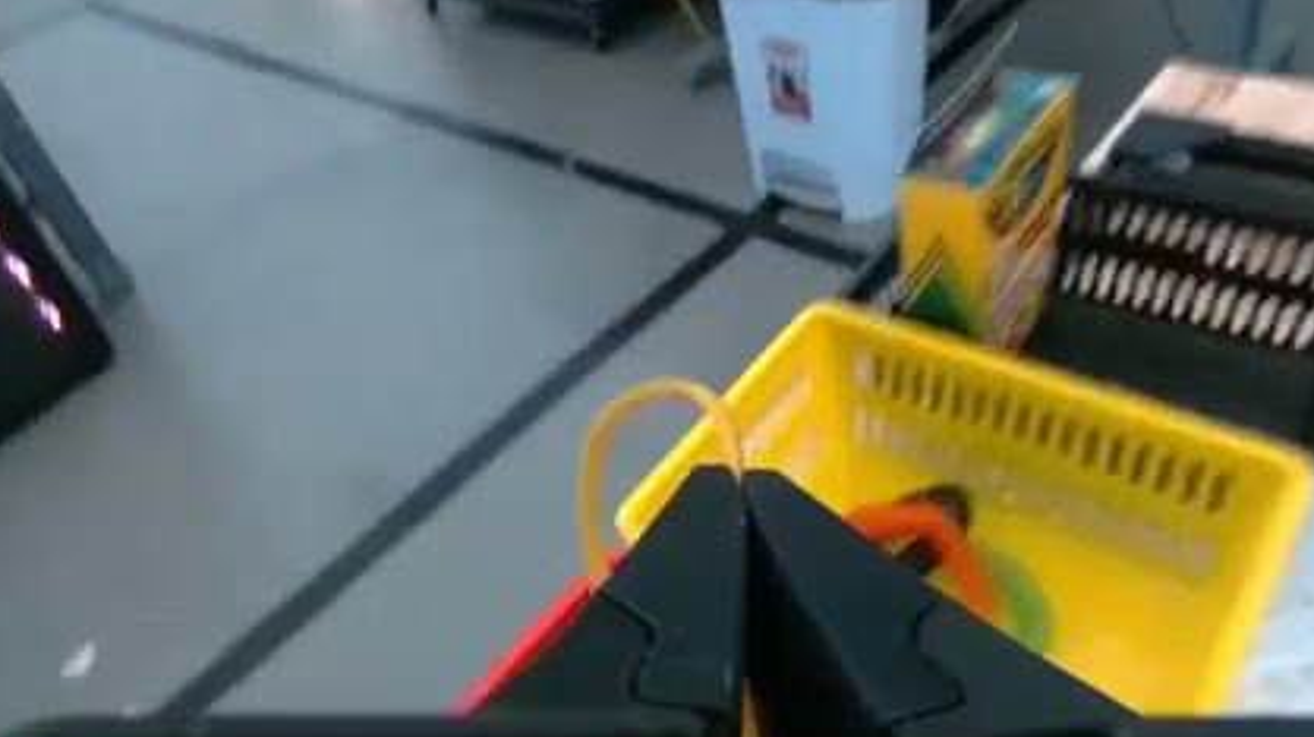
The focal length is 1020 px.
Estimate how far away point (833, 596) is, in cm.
7.5
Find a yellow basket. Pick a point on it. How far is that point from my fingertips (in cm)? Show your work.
Where the fingertips would meet: pixel (742, 524), depth: about 11.0 cm
Yellow basket: pixel (1139, 505), depth: about 30.0 cm
Ahead = object depth - fingertip depth = 30.0 - 11.0 = 19.0 cm
Right of the fingertips: about 13.5 cm
Down from the fingertips: about 2.8 cm
Straight-line distance = sqrt(ahead^2 + right^2 + down^2) = sqrt(19.0^2 + 13.5^2 + 2.8^2) = 23.5 cm
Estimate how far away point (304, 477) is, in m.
1.844
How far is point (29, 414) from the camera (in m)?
2.142
